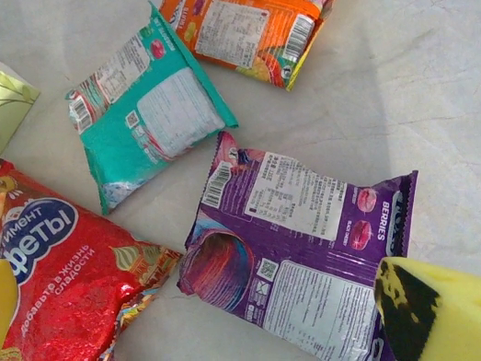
**Question:** Scanning the image right to left, which of the large red snack packet @ (85,275) or the orange packet @ (246,4) would the arm reach last?
[1] the large red snack packet
[2] the orange packet
**Answer:** 1

**Question:** Would denying that the large red snack packet @ (85,275) is to the right of the orange packet @ (246,4) be a mistake?
[1] no
[2] yes
**Answer:** 1

**Question:** Calling sorted(objects, key=lambda o: o.y) on pixel coordinates with y pointing down, which is first, the orange packet @ (246,4) or the large red snack packet @ (85,275)?
[1] the orange packet
[2] the large red snack packet
**Answer:** 1

